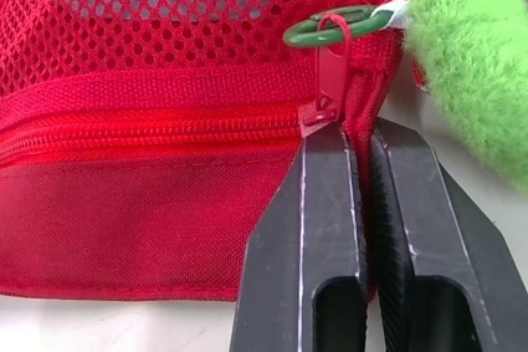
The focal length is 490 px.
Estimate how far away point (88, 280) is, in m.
0.106
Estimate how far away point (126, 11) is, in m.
0.123
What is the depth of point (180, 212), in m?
0.106
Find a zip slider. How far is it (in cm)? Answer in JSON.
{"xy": [333, 59], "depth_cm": 9.4}
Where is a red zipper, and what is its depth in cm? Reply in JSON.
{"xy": [121, 133], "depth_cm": 11.3}
